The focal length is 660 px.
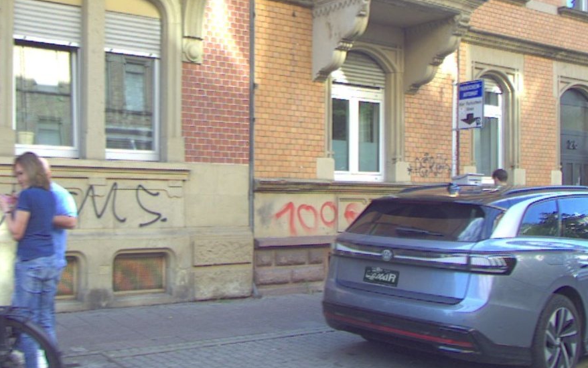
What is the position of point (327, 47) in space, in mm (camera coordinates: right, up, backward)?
(431, 1838, -9516)

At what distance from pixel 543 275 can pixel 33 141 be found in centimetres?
535

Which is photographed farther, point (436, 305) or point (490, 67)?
point (490, 67)

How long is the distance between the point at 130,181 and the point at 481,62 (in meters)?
7.47

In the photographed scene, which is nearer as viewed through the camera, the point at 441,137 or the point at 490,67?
the point at 441,137

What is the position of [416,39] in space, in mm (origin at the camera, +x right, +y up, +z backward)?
(1846, 2165, -10855)

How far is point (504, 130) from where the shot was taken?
43.5 feet

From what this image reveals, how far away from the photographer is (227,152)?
8.80m

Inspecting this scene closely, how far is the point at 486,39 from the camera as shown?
41.6 ft

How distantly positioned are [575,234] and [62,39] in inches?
222

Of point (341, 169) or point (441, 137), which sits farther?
point (441, 137)

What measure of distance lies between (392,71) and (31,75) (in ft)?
23.1

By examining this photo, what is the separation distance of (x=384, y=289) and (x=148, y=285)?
11.9 ft

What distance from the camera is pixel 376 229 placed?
18.7 feet

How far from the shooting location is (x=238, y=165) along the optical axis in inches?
353

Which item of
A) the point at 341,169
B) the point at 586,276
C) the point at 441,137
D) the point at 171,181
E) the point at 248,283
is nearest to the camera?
the point at 586,276

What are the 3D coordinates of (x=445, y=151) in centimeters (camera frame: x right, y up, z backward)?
(248, 52, -1175)

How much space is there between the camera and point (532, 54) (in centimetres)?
1368

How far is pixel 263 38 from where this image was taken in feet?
30.5

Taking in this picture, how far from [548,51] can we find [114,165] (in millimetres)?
9658

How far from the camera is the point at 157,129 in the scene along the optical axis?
327 inches

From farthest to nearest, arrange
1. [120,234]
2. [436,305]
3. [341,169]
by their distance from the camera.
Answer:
1. [341,169]
2. [120,234]
3. [436,305]

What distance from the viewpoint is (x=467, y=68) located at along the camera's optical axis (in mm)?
12006
